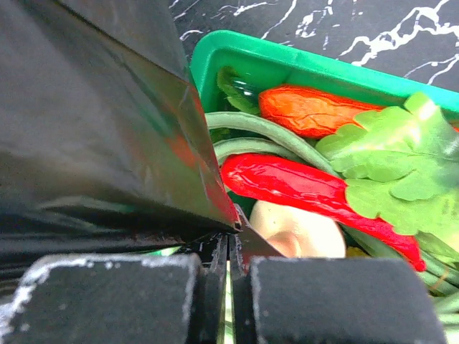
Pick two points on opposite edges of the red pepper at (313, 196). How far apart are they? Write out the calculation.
Physical size ≈ 13.4 cm
Edge pixels: (225, 159), (415, 240)
Apparent size = sqrt((415 - 225)^2 + (240 - 159)^2) = 207 px
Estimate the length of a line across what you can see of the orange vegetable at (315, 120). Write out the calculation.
Physical size ≈ 3.1 cm
Edge pixels: (311, 137), (323, 92)
Apparent size = sqrt((323 - 311)^2 + (137 - 92)^2) = 47 px
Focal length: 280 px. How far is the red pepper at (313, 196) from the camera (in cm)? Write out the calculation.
Distance = focal length * physical size / apparent size = 280 * 13.4 / 207 = 18.1 cm
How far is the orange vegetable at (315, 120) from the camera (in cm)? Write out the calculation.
Distance = focal length * physical size / apparent size = 280 * 3.1 / 47 = 18.5 cm
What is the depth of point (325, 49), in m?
0.23
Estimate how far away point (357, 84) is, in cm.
17.4
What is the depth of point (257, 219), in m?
0.21
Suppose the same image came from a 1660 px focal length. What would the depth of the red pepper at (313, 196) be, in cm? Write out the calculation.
Distance = focal length * physical size / apparent size = 1660 * 13.4 / 207 = 107.5 cm
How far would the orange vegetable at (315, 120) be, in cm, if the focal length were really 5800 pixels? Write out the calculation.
Distance = focal length * physical size / apparent size = 5800 * 3.1 / 47 = 382.6 cm
